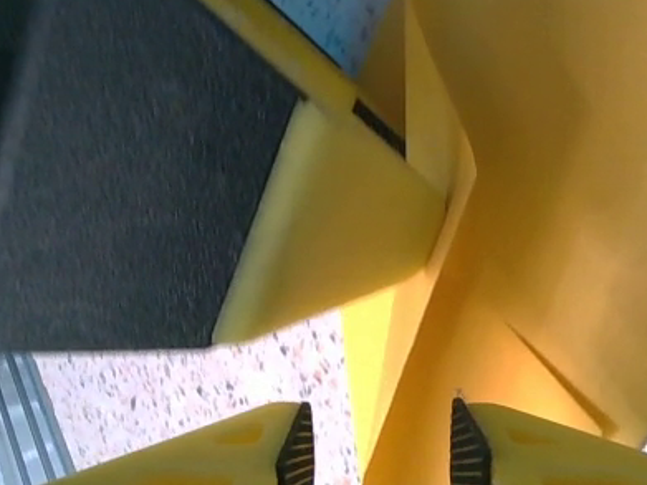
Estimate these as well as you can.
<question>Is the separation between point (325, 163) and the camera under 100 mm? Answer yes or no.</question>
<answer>yes</answer>
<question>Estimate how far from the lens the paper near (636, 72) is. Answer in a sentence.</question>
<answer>The paper near (636, 72) is at a depth of 100 mm.</answer>
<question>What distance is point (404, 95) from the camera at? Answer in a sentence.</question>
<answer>In camera coordinates, point (404, 95) has a depth of 140 mm.</answer>
